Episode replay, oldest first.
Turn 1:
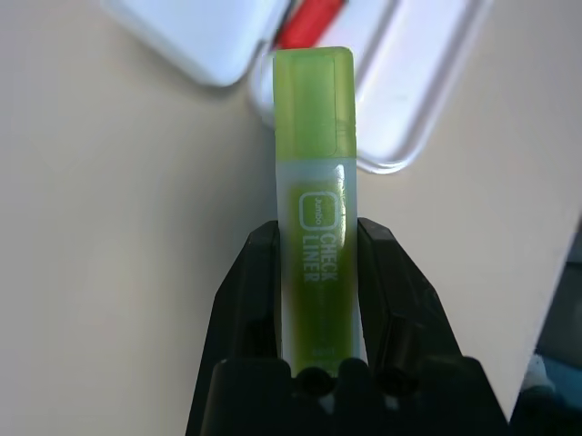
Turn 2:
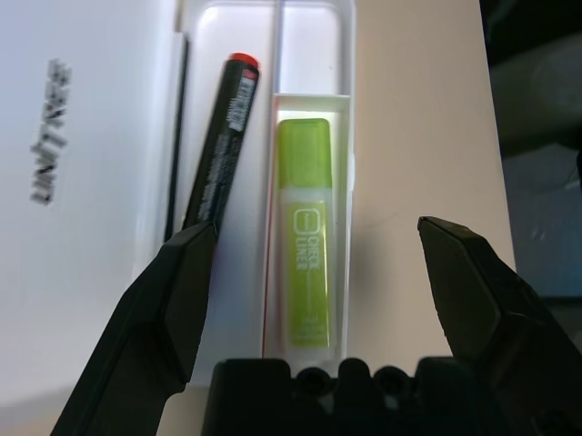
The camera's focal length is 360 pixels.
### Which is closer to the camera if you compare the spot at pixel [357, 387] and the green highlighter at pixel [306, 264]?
The spot at pixel [357, 387], I think.

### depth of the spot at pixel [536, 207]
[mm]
I'd say 888 millimeters.

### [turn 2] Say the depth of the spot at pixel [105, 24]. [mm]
Maybe 149 millimeters.

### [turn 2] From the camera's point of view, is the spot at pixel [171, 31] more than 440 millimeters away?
no

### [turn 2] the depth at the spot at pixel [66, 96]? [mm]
136 millimeters, roughly.

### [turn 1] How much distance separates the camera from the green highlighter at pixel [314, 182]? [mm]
Depth: 106 millimeters.

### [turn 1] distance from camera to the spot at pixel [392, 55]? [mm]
About 180 millimeters from the camera.

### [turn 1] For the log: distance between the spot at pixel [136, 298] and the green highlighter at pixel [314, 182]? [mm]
Looks like 123 millimeters.

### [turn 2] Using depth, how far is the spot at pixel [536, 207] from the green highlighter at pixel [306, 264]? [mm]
That's roughly 945 millimeters.

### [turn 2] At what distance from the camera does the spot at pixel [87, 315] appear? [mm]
The spot at pixel [87, 315] sits about 141 millimeters away.

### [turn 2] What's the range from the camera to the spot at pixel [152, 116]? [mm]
It's roughly 170 millimeters from the lens.

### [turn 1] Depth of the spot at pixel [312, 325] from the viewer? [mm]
Roughly 111 millimeters.

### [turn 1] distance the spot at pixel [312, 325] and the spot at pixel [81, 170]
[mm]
My estimate is 147 millimeters.

